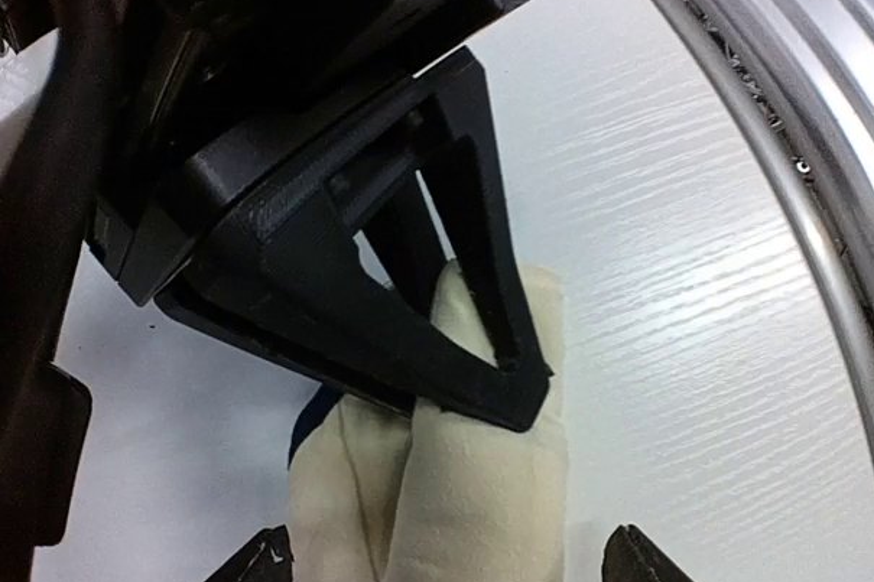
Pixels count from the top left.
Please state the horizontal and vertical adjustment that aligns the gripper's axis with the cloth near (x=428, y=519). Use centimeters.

left by 0.4, up by 0.3

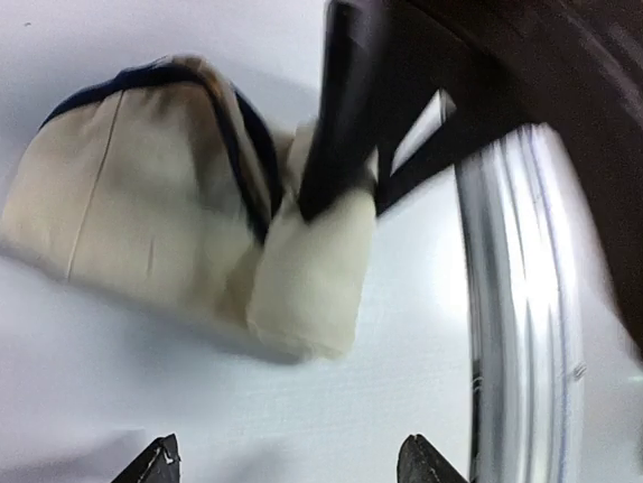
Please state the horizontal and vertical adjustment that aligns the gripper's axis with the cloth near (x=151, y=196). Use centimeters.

left by 4.4, up by 5.7

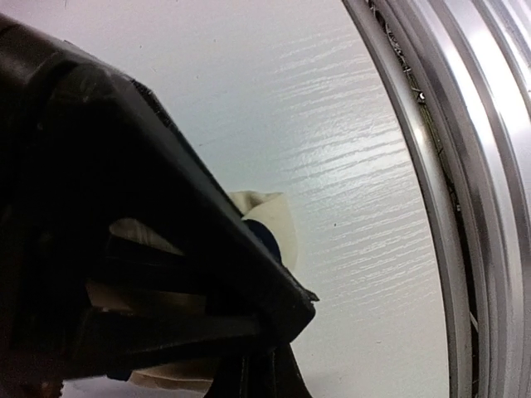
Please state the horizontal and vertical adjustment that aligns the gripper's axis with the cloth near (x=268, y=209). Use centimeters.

right by 0.4, up by 3.7

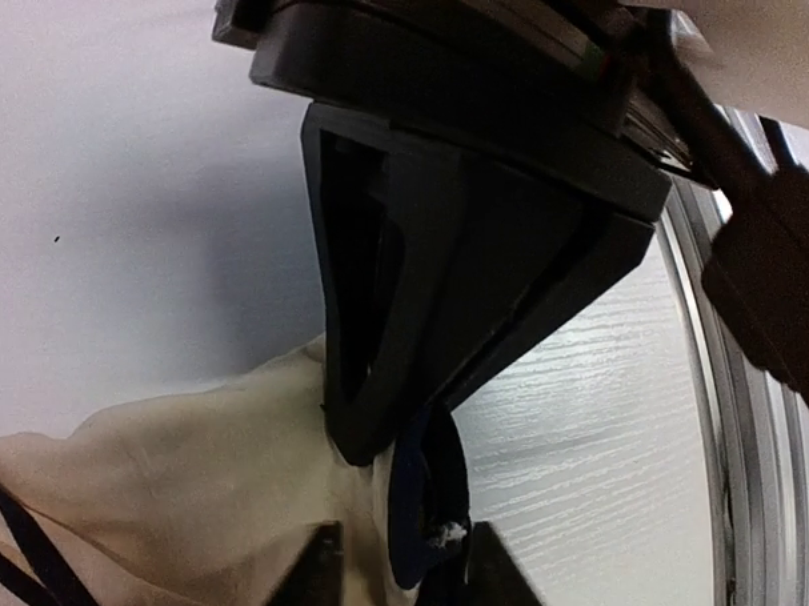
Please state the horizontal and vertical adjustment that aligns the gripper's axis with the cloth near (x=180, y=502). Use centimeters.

left by 5.7, up by 0.1

